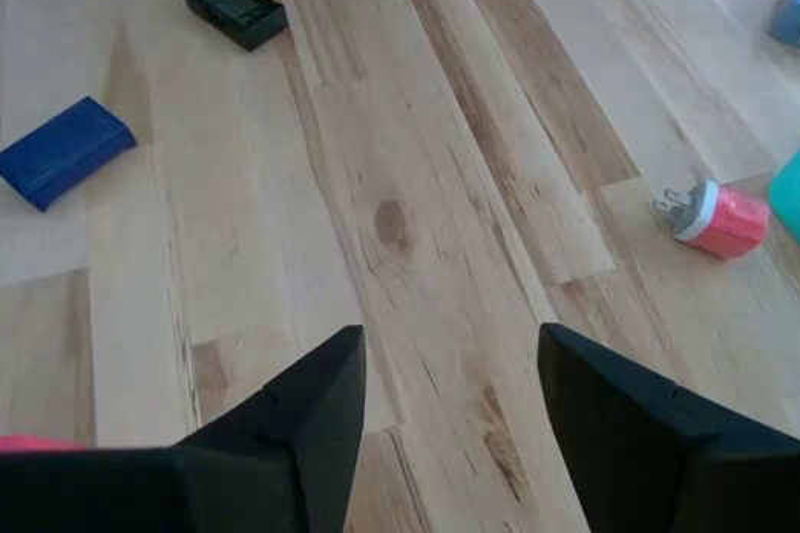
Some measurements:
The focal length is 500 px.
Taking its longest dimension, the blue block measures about 6.2 cm.
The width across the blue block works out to 3.7 cm.
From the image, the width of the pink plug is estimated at 3.3 cm.
